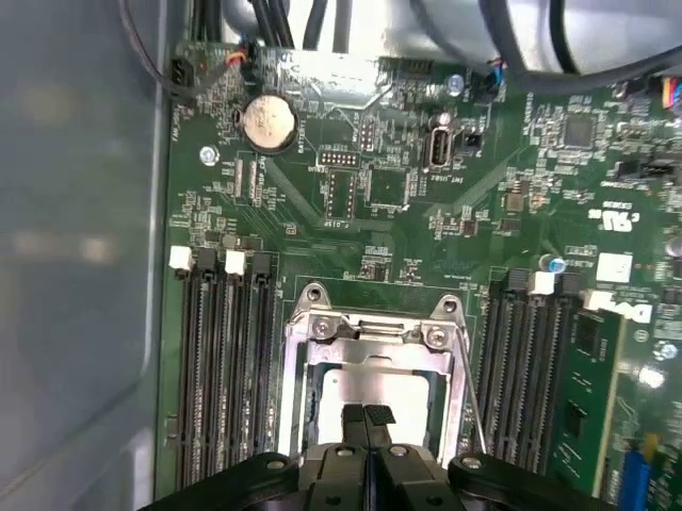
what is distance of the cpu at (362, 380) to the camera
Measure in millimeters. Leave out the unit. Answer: 171
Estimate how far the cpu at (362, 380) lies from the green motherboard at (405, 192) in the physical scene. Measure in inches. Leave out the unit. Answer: 3.1
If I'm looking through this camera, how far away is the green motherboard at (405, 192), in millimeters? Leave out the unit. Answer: 171
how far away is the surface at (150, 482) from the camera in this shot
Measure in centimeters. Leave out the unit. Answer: 18.4
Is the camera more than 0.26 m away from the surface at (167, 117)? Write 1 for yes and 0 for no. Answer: 0
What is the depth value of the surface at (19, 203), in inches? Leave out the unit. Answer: 3.8
